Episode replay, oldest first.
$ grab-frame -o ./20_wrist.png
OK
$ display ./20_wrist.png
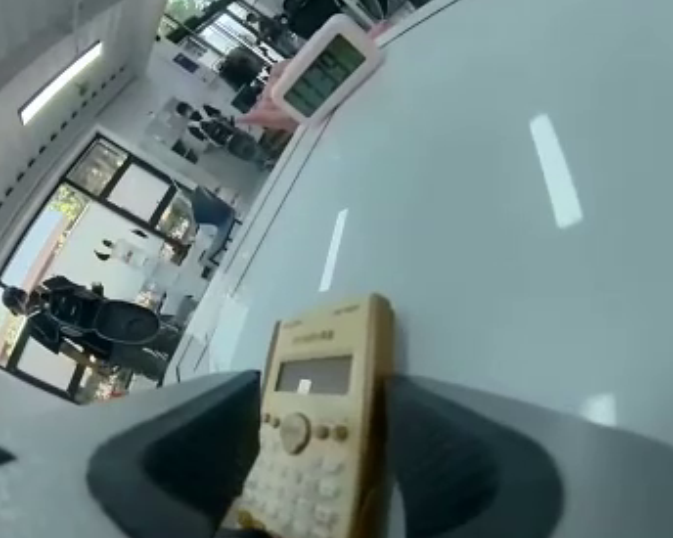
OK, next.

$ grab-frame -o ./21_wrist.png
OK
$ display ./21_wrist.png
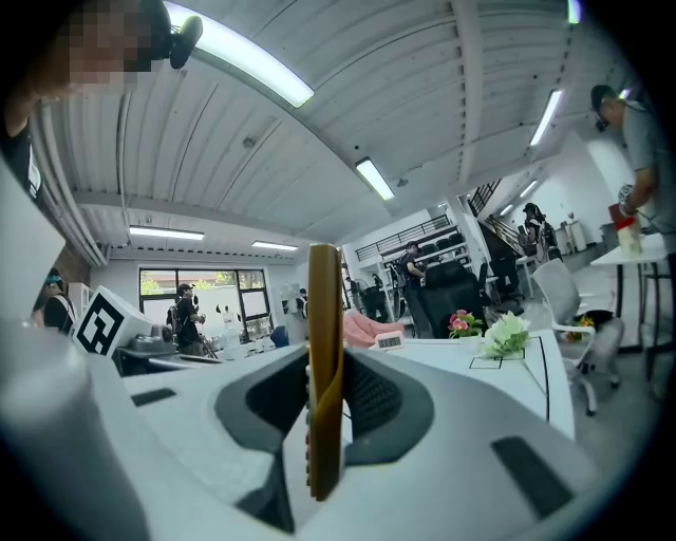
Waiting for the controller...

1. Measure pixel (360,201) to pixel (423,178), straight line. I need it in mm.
1334 mm.
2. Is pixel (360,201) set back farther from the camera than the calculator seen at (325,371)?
Yes.
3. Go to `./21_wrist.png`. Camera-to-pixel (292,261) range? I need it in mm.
5190 mm.
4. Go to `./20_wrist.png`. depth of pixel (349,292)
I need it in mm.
168 mm.
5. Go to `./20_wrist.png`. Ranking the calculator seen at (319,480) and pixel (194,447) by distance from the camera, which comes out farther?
The calculator seen at (319,480).
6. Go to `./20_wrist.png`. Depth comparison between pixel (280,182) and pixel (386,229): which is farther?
Pixel (280,182).
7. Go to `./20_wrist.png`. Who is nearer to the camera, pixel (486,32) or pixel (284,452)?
Pixel (284,452).
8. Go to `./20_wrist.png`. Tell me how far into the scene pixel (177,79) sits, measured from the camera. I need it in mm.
3737 mm.
